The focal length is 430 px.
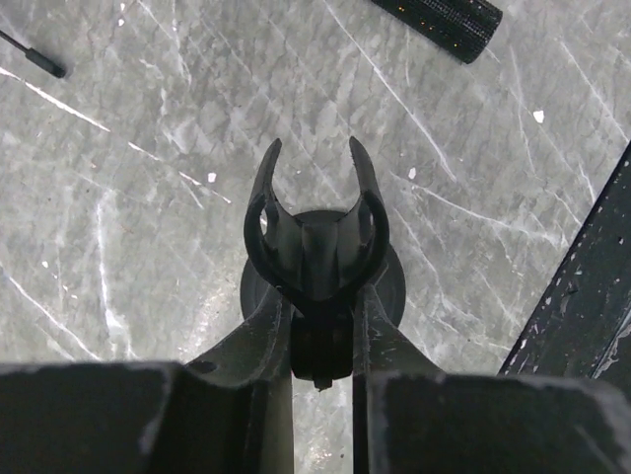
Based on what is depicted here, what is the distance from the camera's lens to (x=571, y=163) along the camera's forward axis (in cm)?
30.6

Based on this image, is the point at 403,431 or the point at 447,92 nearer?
the point at 403,431

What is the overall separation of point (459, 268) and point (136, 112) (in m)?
0.255

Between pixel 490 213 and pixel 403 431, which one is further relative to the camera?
pixel 490 213

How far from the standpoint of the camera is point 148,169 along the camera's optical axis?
1.001ft

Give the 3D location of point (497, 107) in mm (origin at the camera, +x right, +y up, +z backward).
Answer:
(135, 96, -305)

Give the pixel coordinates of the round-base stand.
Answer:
(388, 287)

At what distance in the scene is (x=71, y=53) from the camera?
30.3 centimetres

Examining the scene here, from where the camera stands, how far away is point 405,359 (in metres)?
0.080

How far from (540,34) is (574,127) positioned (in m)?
0.074

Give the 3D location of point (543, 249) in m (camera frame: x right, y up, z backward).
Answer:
(0.173, -0.009, -0.308)

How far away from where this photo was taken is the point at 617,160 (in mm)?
306

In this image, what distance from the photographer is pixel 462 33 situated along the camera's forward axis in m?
0.273

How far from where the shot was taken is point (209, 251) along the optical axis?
307 millimetres

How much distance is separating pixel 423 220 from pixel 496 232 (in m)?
0.056

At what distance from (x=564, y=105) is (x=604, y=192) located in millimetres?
74

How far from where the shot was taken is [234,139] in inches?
12.00

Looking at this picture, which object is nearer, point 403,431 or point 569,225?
point 403,431
